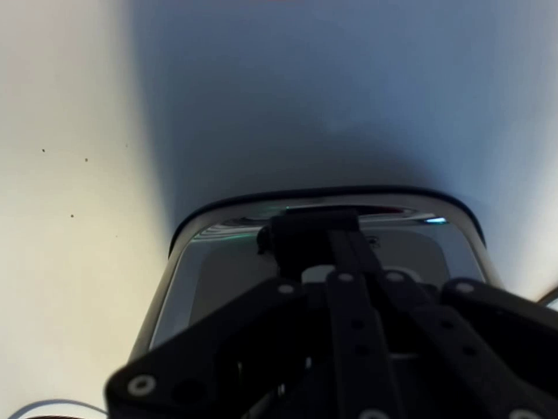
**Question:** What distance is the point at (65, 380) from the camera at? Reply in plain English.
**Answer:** Depth: 326 mm.

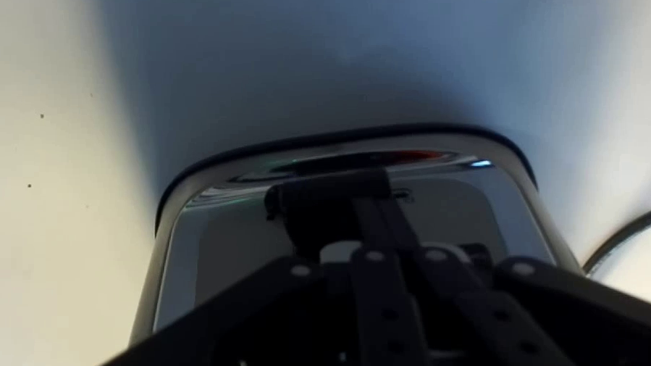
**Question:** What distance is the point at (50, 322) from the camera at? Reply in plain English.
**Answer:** Depth: 298 mm.

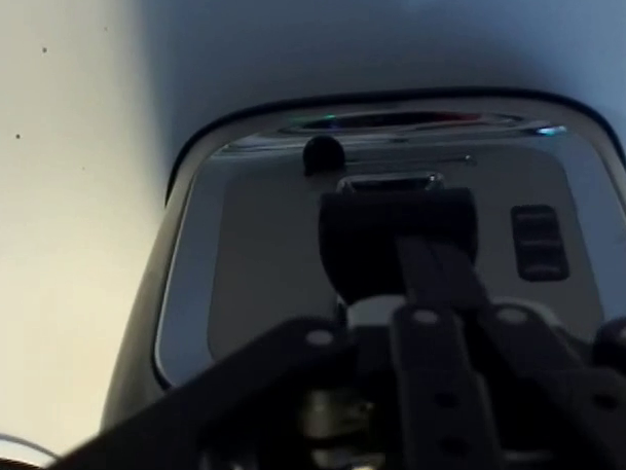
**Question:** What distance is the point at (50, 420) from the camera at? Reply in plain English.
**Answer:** Depth: 383 mm.

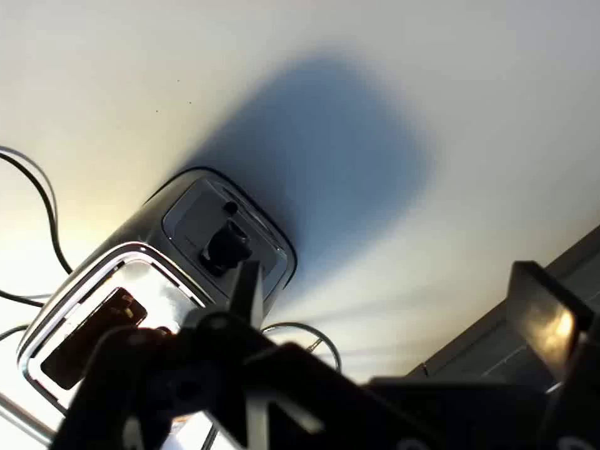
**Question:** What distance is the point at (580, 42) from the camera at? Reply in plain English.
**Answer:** Depth: 419 mm.

